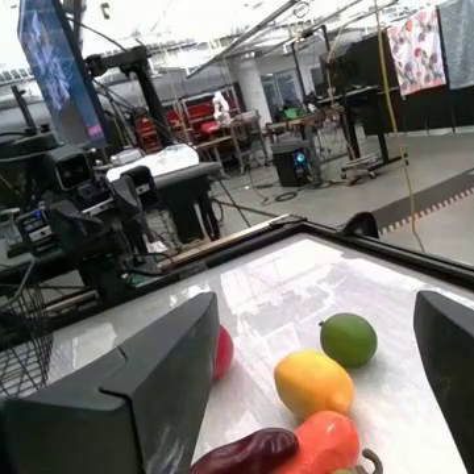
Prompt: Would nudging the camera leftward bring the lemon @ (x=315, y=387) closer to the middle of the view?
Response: no

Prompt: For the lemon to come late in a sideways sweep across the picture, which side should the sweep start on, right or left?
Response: left

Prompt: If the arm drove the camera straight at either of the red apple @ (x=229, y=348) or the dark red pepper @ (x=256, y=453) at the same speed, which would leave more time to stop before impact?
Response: the red apple

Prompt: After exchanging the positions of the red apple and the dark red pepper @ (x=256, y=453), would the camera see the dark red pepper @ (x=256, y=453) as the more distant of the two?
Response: yes

